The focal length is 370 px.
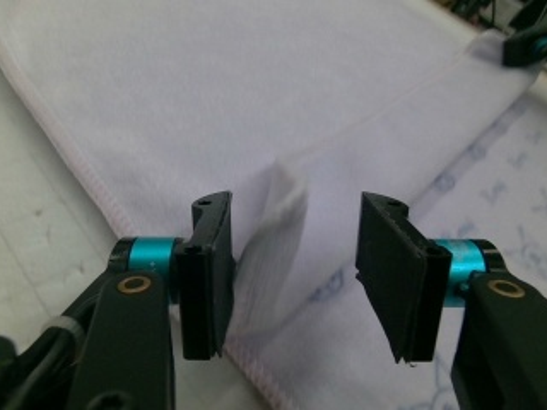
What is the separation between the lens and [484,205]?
20.7 centimetres

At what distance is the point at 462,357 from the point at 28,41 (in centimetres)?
20.2

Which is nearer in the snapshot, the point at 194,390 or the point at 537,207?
the point at 194,390

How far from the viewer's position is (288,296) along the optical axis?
0.11 meters

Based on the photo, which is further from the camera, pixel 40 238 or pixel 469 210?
pixel 469 210

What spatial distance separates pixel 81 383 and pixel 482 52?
1.230 ft

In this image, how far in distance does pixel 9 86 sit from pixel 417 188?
19.0cm

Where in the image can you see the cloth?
(274,231)

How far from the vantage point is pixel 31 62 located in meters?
0.16

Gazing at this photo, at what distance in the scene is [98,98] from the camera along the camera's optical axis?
0.16m

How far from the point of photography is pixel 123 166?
128mm

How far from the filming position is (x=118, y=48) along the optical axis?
0.594 feet

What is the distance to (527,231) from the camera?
207mm

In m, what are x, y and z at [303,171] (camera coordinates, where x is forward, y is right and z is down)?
(0.168, 0.013, -0.015)

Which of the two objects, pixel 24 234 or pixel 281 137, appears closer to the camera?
pixel 24 234

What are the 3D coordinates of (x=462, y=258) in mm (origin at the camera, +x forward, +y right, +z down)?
(78, 39, 11)

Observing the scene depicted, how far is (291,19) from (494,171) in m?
0.18

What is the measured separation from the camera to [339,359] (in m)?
0.10
